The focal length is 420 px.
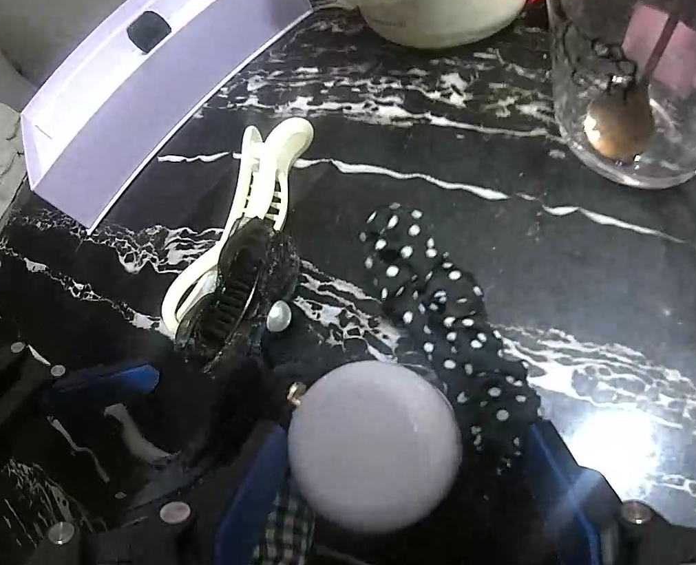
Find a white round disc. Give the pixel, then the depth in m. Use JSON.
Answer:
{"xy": [375, 446], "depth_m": 0.106}

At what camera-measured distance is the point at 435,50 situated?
21.1 cm

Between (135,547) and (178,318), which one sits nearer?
(135,547)

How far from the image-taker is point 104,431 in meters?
0.189

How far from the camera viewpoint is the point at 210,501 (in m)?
0.080

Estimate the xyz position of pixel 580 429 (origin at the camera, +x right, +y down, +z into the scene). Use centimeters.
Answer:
(7.6, 4.8, 11.8)

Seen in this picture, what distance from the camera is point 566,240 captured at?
0.475 ft

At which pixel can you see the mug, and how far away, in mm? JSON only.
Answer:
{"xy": [649, 46], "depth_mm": 80}

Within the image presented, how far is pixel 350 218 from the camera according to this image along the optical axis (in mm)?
182

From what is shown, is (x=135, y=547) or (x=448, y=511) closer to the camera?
(x=135, y=547)

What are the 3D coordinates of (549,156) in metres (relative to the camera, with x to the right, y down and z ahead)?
(0.084, -0.056, 0.161)

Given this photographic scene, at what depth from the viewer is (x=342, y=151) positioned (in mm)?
200

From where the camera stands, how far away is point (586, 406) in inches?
4.73

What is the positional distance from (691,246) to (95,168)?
324mm

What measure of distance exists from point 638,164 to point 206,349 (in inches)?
7.07

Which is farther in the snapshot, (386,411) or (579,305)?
(579,305)

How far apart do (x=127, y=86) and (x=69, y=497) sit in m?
0.245

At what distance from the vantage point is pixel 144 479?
169 millimetres
